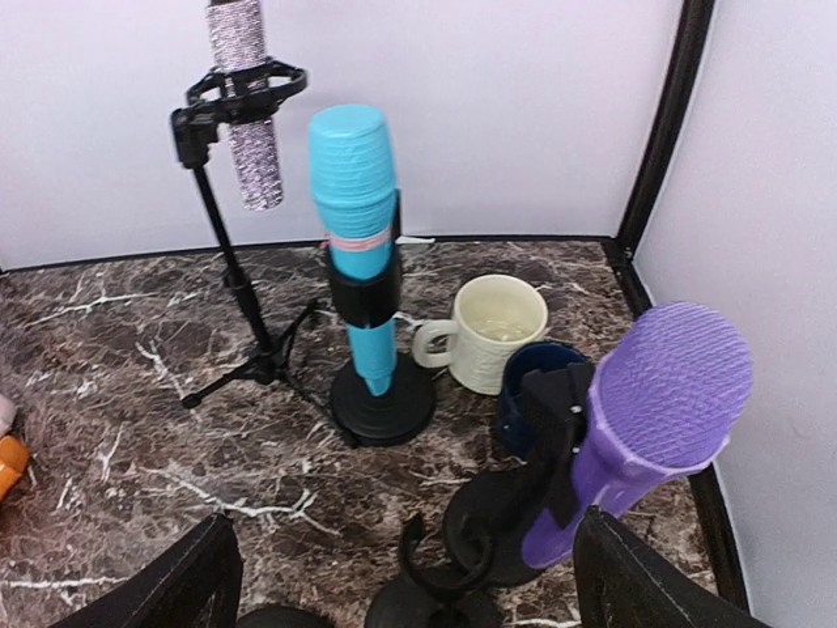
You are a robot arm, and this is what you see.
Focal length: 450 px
Q1. By the rule that equal-sized things look smaller with distance, which of two equal-sized objects at these positions would seem largest, the dark mug at 544,356 or the purple microphone at 670,393?
A1. The purple microphone.

Q2. A gripper starting at the camera moves straight at a fixed speed. Which of the dark mug at 544,356 or the purple microphone at 670,393 takes less time to reach?
A2. The purple microphone.

